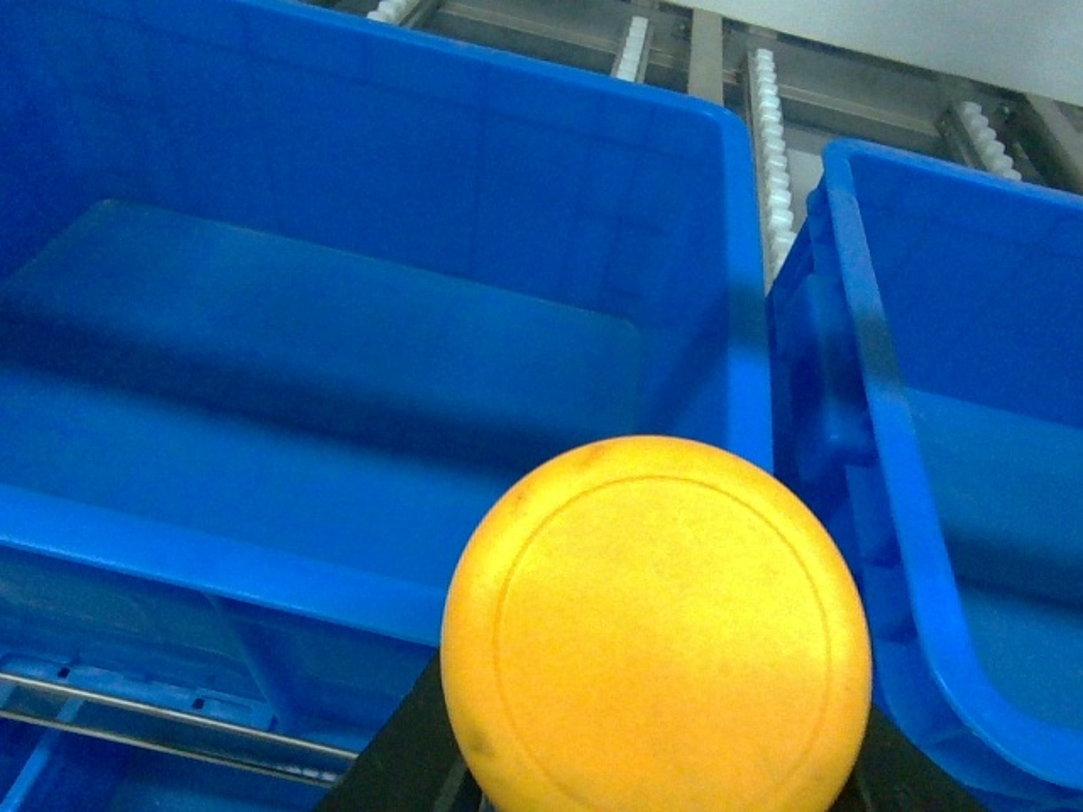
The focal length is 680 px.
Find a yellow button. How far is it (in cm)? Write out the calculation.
Position in the image: (657, 625)
Endpoints: (442, 624), (865, 624)
Apparent size = 865 - 442 = 423 px
Physical size ≈ 4.1 cm
Distance from the camera = focal length * physical size / apparent size = 680 * 4.1 / 423 = 6.6 cm
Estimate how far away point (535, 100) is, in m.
0.37
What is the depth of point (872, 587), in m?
0.22
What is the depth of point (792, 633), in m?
0.06
